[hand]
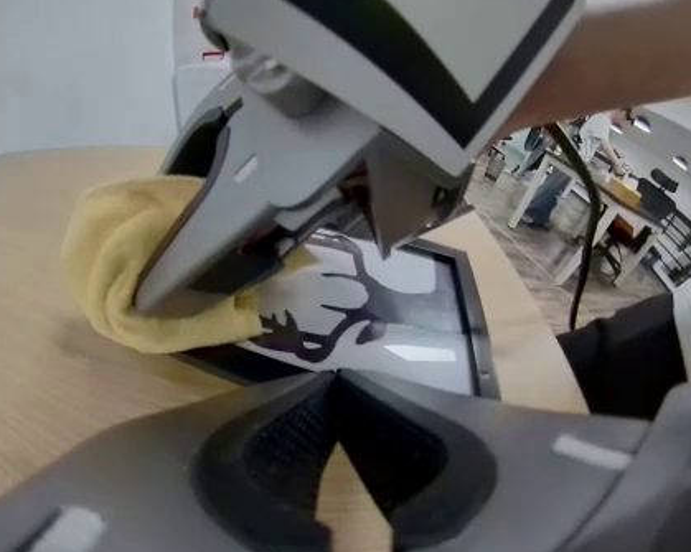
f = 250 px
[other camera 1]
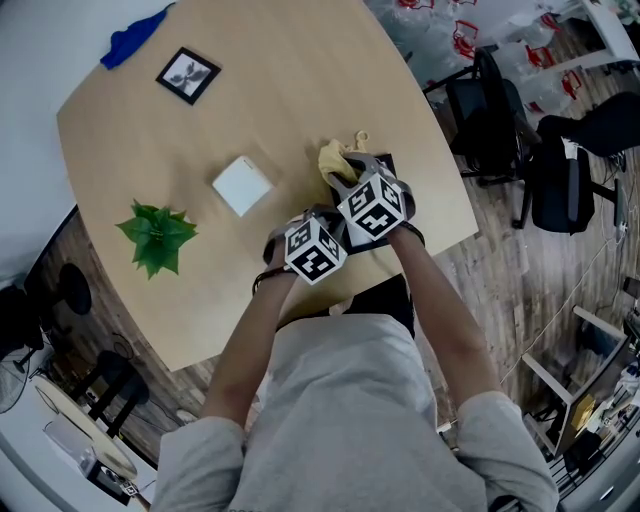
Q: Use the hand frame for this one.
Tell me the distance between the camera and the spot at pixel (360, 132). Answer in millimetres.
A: Roughly 58 millimeters from the viewpoint.
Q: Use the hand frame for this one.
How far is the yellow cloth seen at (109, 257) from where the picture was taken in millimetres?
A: Maybe 97 millimeters.
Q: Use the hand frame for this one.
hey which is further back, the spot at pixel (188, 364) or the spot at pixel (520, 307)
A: The spot at pixel (520, 307), by depth.
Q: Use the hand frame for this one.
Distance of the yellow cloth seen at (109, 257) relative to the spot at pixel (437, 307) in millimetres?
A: ~202 millimeters
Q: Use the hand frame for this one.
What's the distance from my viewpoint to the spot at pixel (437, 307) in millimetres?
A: Roughly 170 millimeters from the viewpoint.
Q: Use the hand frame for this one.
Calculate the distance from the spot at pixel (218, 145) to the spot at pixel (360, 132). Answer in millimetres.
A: They're about 68 millimeters apart.
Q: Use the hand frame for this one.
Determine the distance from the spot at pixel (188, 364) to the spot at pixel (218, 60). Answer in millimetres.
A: Best guess: 1368 millimeters.
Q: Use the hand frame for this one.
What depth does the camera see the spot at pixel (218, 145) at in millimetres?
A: Roughly 89 millimeters from the viewpoint.
